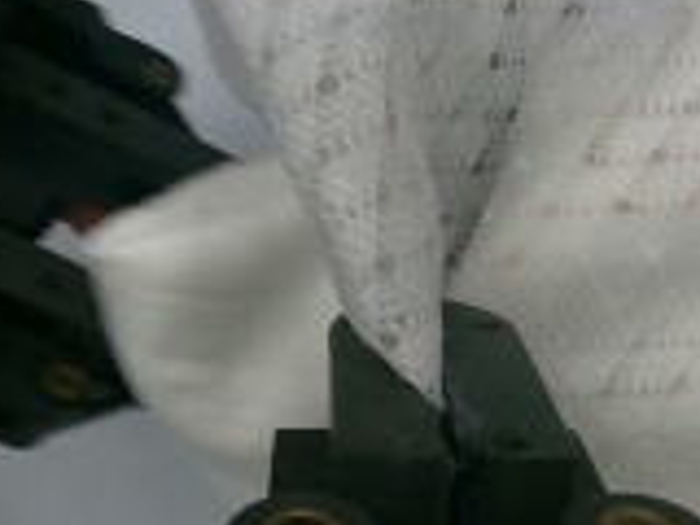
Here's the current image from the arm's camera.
Tell me the distance from the viewpoint to the spot at pixel [500, 185]. Use inches.
5.8 inches
Tell me the distance from the viewpoint to the spot at pixel [142, 164]. Use inches.
6.8 inches
Tell me the distance from the viewpoint to the spot at pixel [111, 317]. Use inches.
5.7 inches
Tell me the distance from the viewpoint to the spot at pixel [343, 6]. Use inches.
4.3 inches
